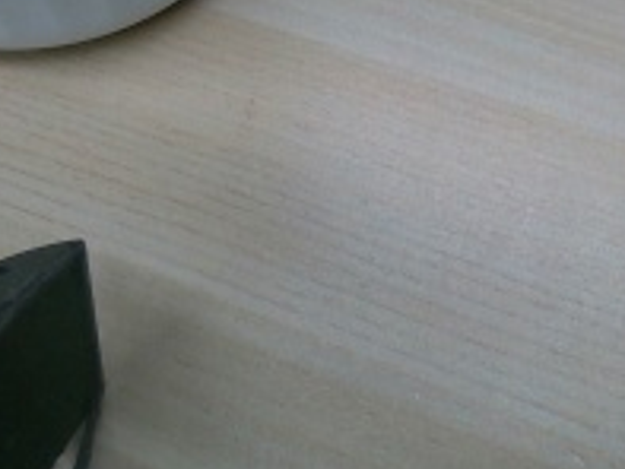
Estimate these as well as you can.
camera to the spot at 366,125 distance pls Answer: Around 11.8 centimetres.
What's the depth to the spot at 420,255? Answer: The spot at 420,255 sits about 10.7 centimetres away.
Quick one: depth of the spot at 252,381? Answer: The depth is 10.1 centimetres.
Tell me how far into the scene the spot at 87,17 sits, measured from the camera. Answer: Somewhere near 11.8 centimetres.
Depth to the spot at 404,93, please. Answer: About 12.1 centimetres from the camera.
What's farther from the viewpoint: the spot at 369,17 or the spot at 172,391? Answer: Probably the spot at 369,17.
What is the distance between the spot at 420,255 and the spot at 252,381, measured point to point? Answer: They're about 3.2 centimetres apart.
